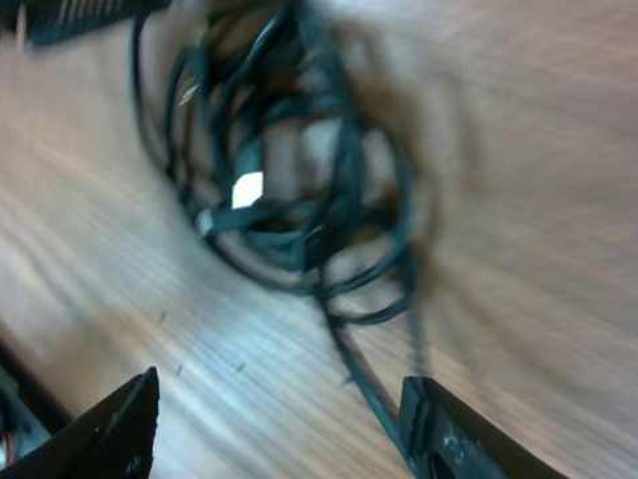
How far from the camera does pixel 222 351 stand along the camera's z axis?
0.878ft

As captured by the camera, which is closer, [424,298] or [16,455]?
[424,298]

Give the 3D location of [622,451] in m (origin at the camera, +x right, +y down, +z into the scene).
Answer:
(0.118, 0.083, 0.177)

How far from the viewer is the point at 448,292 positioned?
0.201m

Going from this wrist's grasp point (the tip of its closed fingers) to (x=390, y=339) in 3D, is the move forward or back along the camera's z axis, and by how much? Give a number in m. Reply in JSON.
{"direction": "forward", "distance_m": 0.122}

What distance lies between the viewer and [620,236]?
17.0 centimetres

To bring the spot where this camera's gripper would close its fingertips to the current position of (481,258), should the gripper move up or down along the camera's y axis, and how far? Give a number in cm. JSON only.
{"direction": "up", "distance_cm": 2.6}

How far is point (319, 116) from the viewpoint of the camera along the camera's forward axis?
8.70 inches

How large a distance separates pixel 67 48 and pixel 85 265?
0.546ft

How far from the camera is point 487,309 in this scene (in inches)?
7.64

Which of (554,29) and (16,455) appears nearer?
(554,29)

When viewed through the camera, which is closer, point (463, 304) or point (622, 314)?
point (622, 314)

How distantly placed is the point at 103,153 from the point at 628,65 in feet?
0.996

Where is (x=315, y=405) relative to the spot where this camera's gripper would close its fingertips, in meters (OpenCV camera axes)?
(0.005, 0.057, 0.145)

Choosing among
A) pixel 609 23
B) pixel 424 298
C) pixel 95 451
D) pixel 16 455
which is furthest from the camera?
pixel 16 455

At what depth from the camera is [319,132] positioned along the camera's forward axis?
0.222 metres

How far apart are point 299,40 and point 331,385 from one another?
0.182 meters

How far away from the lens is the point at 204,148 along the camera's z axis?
258 mm

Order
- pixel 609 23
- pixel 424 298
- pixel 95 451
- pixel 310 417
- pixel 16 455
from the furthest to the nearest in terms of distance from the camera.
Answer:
pixel 16 455
pixel 310 417
pixel 424 298
pixel 609 23
pixel 95 451

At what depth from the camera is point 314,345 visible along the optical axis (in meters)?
0.237

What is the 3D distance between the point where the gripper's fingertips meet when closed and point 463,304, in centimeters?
12.6

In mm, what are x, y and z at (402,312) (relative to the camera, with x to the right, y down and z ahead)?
(40, 35, 212)

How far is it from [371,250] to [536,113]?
91mm

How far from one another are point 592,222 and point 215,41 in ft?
0.692

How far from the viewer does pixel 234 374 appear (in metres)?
0.265

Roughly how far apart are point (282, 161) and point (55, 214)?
0.226 m

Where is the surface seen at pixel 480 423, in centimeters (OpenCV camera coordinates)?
(2.6, 3.0, 7.2)
